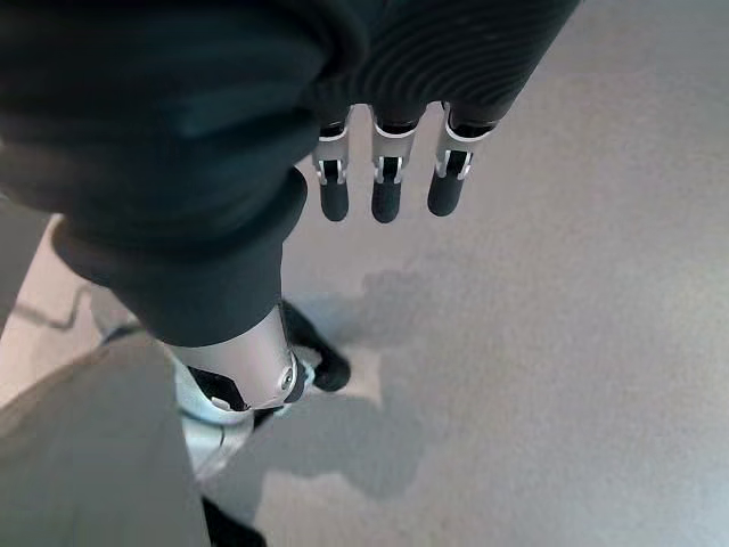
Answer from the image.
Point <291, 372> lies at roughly 152 mm from the camera.
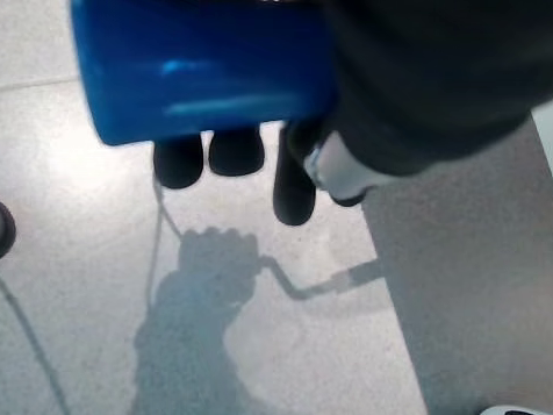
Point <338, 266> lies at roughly 410 mm from the camera.
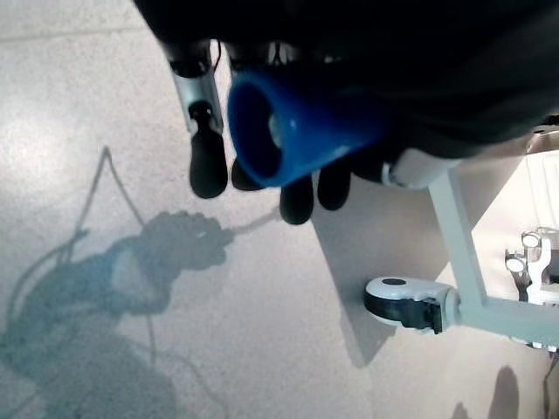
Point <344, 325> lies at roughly 471 mm from the camera.
